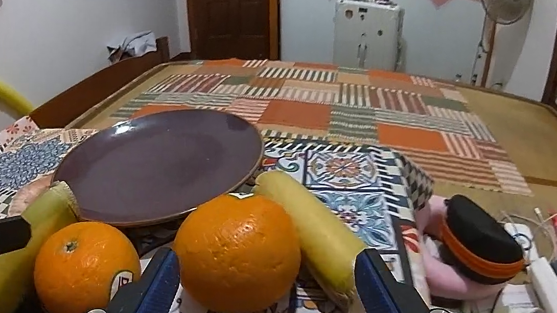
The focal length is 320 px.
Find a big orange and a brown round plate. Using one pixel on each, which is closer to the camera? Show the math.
Big orange: at (236, 247), depth ≈ 13.7 cm
Brown round plate: at (145, 171), depth ≈ 27.2 cm
Compare the depths: 13.7 < 27.2
Closer to the camera: big orange
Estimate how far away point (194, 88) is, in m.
1.050
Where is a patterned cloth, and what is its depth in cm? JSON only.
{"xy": [415, 115], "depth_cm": 84.0}
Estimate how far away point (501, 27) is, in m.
1.338
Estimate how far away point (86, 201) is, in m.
0.226
